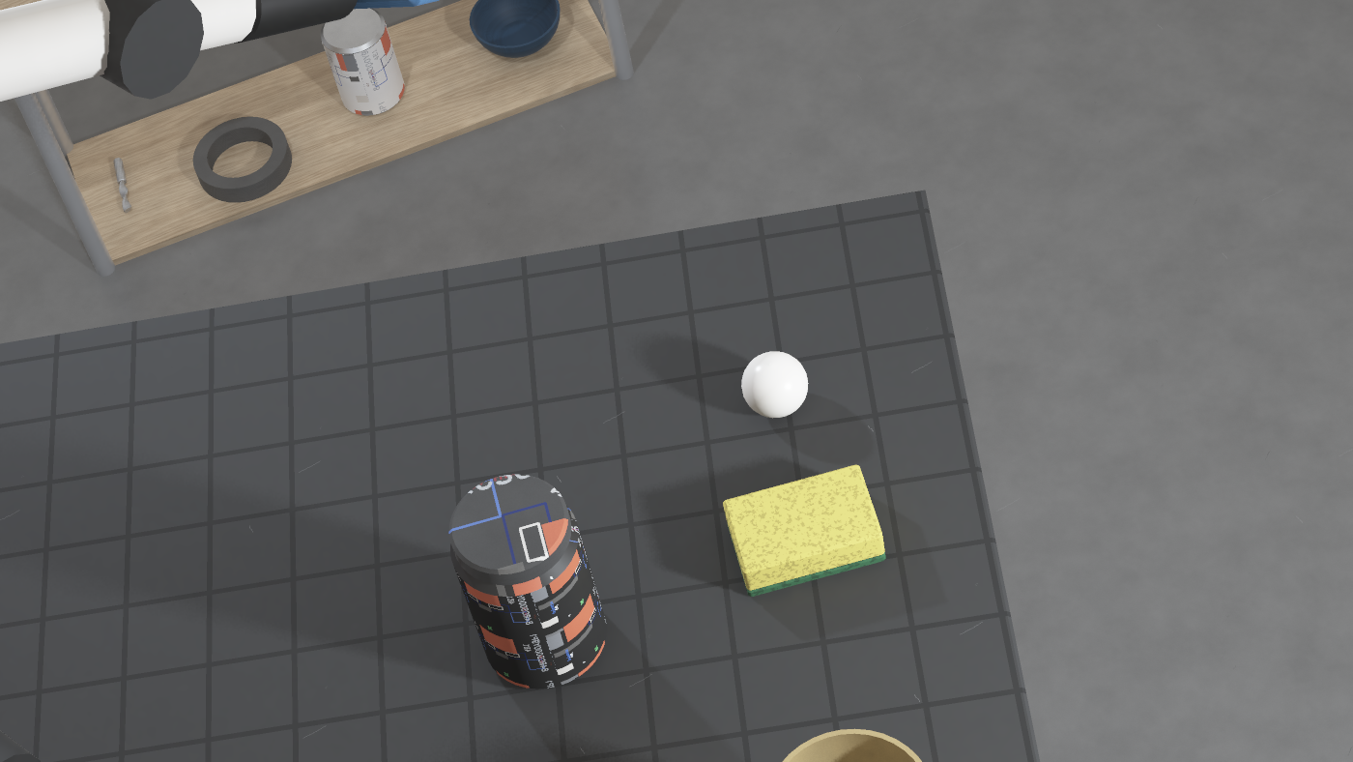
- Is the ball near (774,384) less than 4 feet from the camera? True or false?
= False.
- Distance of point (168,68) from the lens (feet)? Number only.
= 4.4
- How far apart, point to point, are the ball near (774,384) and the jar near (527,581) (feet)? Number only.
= 0.8
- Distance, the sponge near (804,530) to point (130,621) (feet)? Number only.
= 1.4
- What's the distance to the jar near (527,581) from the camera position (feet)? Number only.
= 5.3
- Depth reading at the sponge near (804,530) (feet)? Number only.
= 5.6
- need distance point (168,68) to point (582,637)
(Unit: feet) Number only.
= 1.6
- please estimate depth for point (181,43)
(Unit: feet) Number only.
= 4.4
